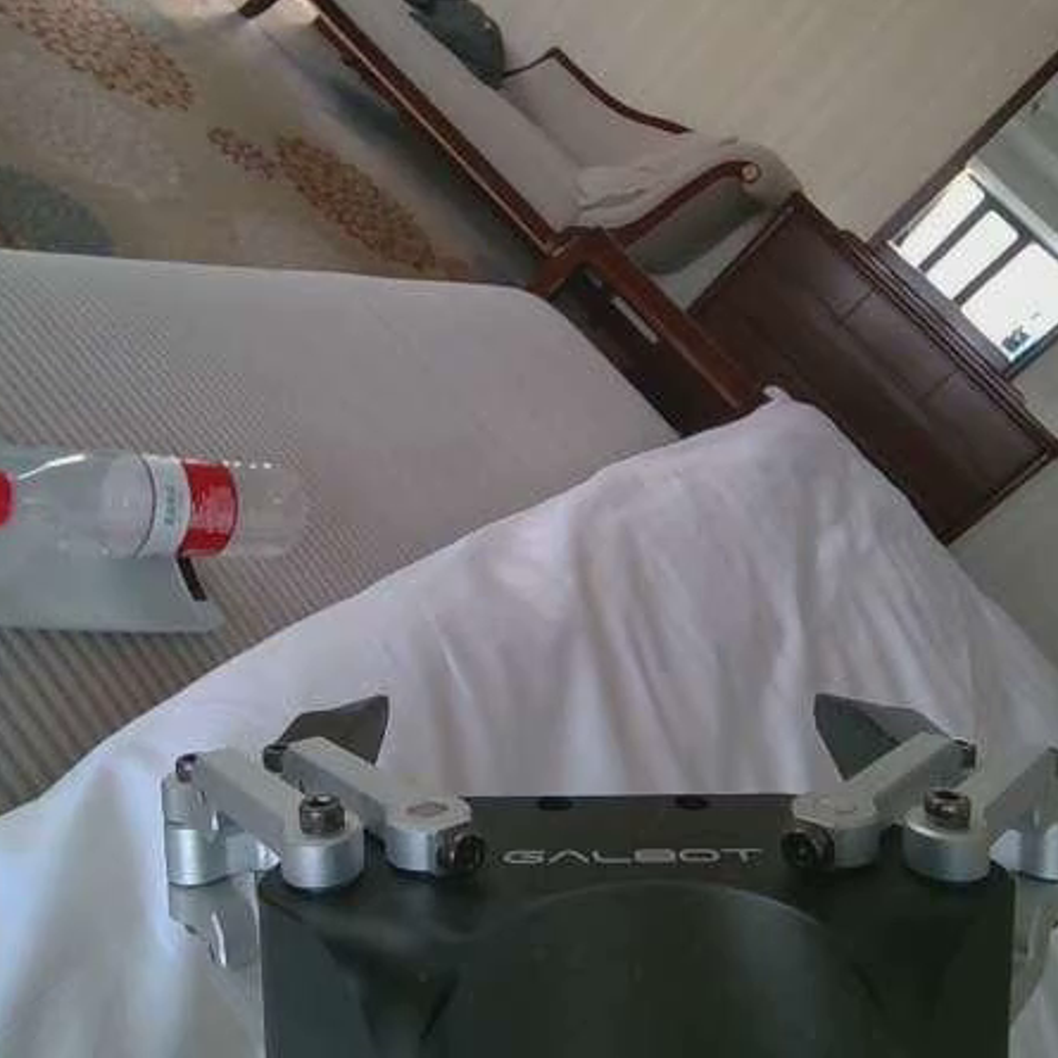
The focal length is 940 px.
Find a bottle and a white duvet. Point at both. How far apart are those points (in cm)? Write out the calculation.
Bottle: at (117, 505), depth ≈ 53.8 cm
White duvet: at (635, 635), depth ≈ 57.0 cm
Offset across the image ≈ 31.1 cm
Depth offset = 57.0 - 53.8 = 3.2 cm
Distance = √(offset across the image² + depth offset²) = √(31.1² + 3.2²) = 31.3 cm
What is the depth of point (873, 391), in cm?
302.6
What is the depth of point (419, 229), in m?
2.963
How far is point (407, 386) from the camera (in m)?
1.046
